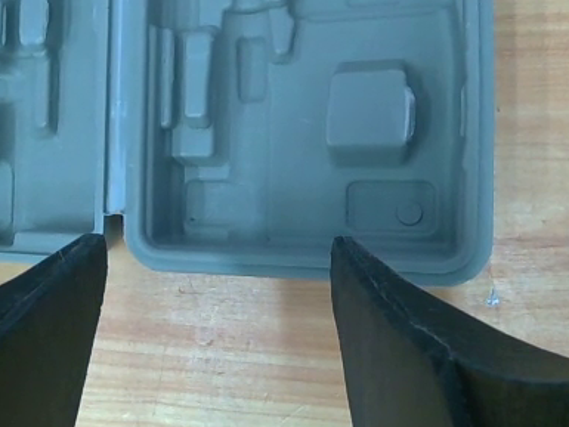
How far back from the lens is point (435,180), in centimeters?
It's about 19.4 cm away.
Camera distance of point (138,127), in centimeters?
It's 19.9 cm away.
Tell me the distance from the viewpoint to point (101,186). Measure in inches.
Maybe 8.1 in.
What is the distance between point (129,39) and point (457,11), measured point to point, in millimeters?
Roughly 111 mm.
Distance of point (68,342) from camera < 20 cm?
yep
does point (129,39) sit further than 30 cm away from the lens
nope
